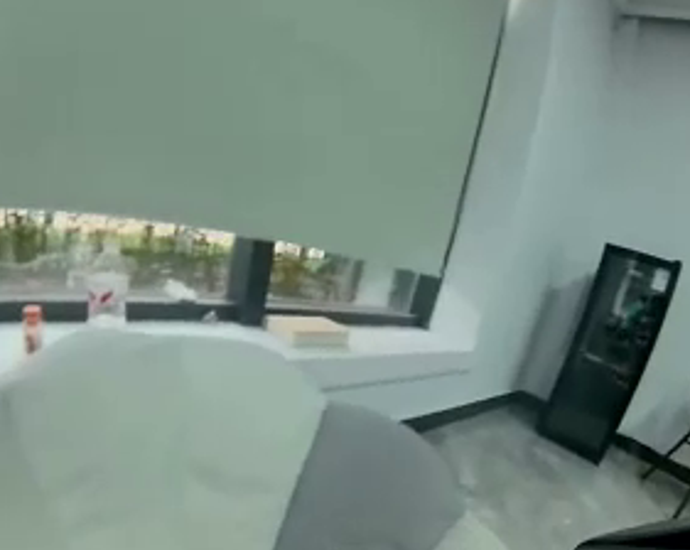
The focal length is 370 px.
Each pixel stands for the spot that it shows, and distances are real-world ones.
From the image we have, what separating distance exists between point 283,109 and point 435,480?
0.95 metres

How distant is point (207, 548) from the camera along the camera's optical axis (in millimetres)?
387

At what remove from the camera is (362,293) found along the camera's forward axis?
163.5 cm

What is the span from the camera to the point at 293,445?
49.8 centimetres

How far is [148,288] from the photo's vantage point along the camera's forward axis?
38.91 inches

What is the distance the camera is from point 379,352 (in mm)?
1157

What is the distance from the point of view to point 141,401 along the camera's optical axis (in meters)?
0.45

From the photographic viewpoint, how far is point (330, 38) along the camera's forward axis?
1.03m

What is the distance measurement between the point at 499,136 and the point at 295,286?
1093mm

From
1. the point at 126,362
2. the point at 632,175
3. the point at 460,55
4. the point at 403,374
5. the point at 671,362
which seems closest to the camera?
the point at 126,362

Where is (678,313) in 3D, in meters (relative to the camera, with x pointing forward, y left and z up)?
(1.704, -1.894, -0.106)

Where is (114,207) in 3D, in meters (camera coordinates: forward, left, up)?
(0.760, 0.503, 0.169)

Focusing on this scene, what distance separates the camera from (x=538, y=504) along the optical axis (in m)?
1.15

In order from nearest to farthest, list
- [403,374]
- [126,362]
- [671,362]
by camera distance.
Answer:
[126,362]
[403,374]
[671,362]

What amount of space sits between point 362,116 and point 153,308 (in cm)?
84.0

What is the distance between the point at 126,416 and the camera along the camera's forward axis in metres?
0.42

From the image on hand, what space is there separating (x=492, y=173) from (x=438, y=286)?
1.815ft

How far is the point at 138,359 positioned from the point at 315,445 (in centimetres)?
29.2

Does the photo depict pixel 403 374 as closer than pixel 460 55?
Yes

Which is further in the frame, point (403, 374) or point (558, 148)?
point (558, 148)

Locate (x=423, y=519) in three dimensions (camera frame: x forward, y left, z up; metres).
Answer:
(0.433, -0.114, -0.335)

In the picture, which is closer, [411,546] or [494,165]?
[411,546]

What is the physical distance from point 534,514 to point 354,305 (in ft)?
3.60
